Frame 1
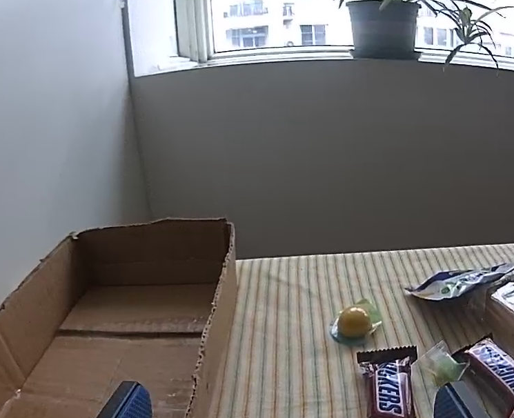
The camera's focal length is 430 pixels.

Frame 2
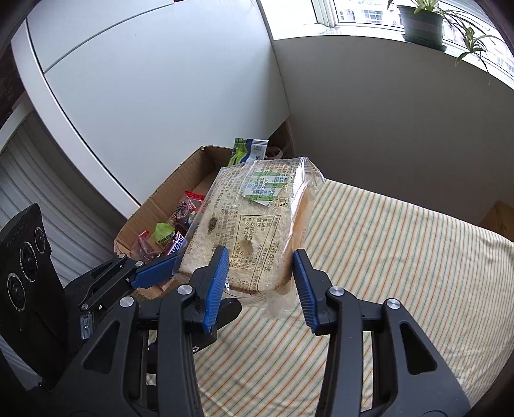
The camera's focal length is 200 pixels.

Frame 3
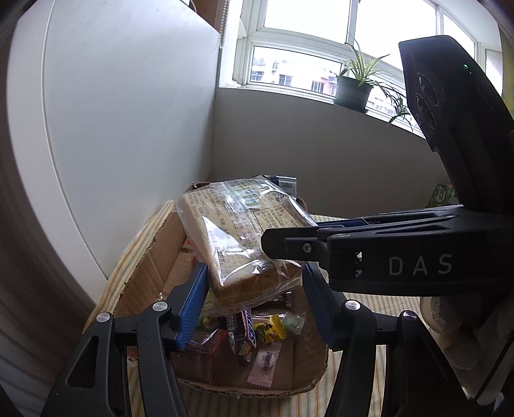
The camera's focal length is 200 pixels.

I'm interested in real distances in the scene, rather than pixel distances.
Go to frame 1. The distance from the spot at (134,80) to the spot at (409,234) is 0.642 meters.
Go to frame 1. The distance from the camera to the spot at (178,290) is 0.384 meters.
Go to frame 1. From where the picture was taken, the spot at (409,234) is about 0.865 meters away.
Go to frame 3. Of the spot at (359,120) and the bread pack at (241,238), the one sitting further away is the spot at (359,120).
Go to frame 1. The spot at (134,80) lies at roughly 0.776 meters from the camera.
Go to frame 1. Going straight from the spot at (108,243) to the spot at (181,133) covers 0.456 meters.
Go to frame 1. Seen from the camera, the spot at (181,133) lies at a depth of 0.812 meters.
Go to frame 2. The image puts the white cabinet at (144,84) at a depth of 0.285 meters.
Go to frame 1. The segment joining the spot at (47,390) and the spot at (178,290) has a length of 0.155 meters.
